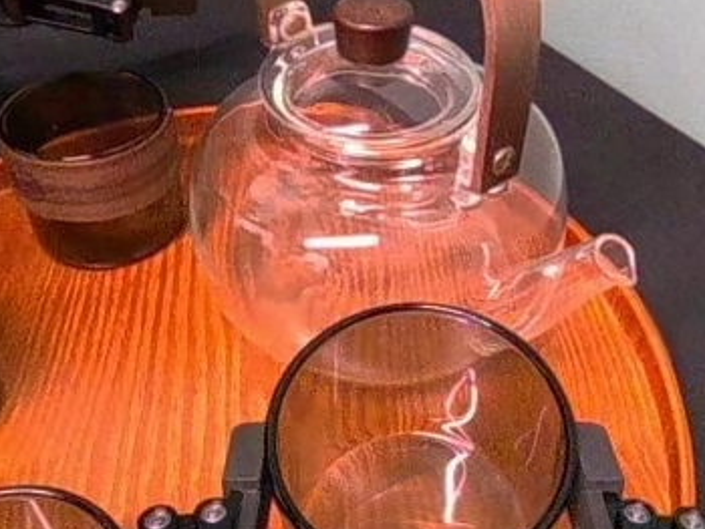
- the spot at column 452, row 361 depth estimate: 7.9 inches
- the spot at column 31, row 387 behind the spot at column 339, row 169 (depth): 1.7 inches
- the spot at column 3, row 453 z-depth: 11.0 inches
